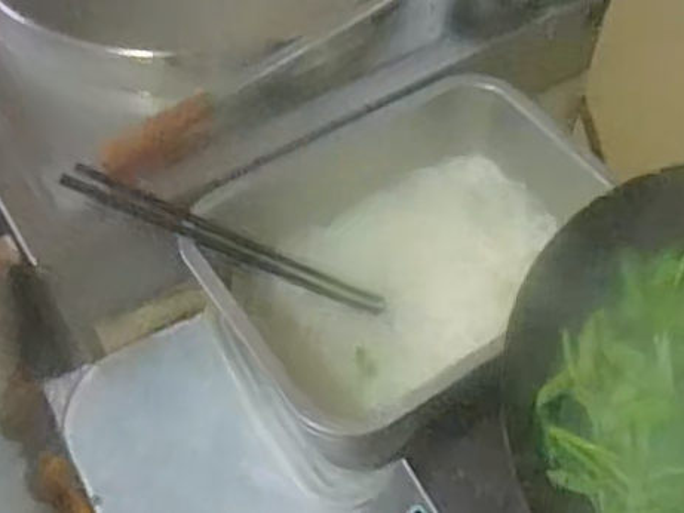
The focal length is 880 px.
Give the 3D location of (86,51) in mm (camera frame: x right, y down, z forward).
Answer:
(-267, -215, 933)

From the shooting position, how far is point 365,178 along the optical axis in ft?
2.794

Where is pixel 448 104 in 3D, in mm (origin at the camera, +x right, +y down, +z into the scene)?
(103, -147, 851)

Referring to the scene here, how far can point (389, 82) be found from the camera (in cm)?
84.4

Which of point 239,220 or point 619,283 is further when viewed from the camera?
point 239,220

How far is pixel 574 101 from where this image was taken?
3.642ft

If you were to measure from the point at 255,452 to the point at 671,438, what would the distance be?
35.9cm

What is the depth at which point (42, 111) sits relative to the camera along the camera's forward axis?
0.891 meters

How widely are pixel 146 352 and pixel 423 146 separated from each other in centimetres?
33.1

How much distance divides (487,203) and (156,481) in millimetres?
402

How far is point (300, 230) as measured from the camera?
2.721 ft

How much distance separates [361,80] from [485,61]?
0.123 meters

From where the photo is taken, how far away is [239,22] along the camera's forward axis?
107.8 cm

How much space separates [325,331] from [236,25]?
46.7 centimetres

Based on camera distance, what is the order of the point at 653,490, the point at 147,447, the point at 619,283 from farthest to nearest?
the point at 147,447
the point at 619,283
the point at 653,490

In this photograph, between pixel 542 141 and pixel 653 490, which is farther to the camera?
pixel 542 141

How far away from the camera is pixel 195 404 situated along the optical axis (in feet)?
2.649

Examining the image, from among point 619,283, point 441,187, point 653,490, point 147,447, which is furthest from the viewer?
point 441,187

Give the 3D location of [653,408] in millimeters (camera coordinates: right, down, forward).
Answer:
(206, 101, 578)

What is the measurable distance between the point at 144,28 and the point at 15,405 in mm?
724

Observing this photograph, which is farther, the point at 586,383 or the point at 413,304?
the point at 413,304

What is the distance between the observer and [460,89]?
0.839 metres

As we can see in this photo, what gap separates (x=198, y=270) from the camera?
743 millimetres
